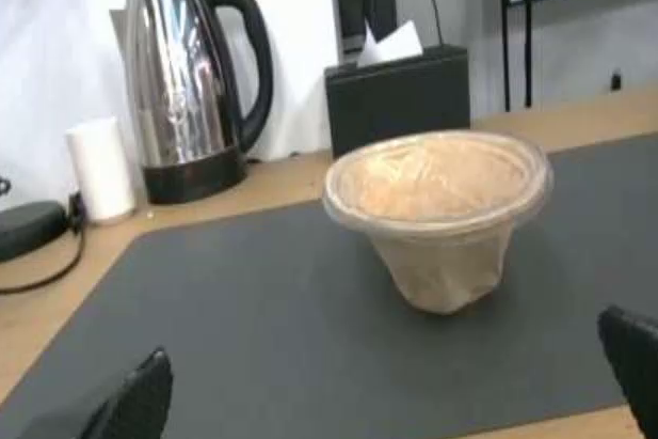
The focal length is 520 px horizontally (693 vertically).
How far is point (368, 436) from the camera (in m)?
0.268
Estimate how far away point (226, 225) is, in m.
0.598
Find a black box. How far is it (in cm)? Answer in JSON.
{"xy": [412, 95], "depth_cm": 72.0}
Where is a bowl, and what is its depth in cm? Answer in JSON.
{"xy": [440, 199], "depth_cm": 44.0}
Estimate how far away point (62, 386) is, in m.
0.363
